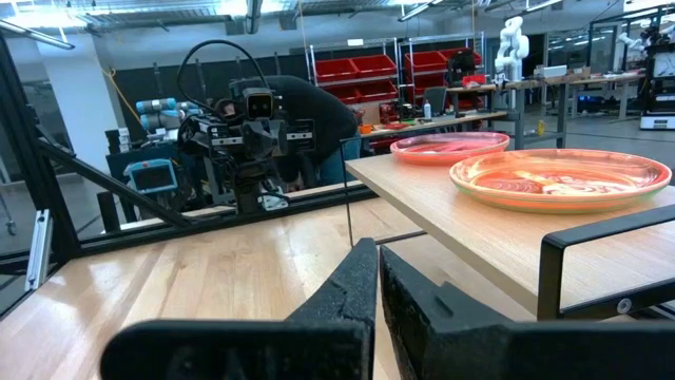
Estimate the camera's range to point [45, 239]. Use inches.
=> 23.5
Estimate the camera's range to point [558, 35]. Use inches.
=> 182.6
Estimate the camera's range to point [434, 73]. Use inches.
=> 155.6
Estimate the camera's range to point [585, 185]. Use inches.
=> 9.9
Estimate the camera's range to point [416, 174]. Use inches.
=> 15.1
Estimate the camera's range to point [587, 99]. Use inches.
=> 202.8
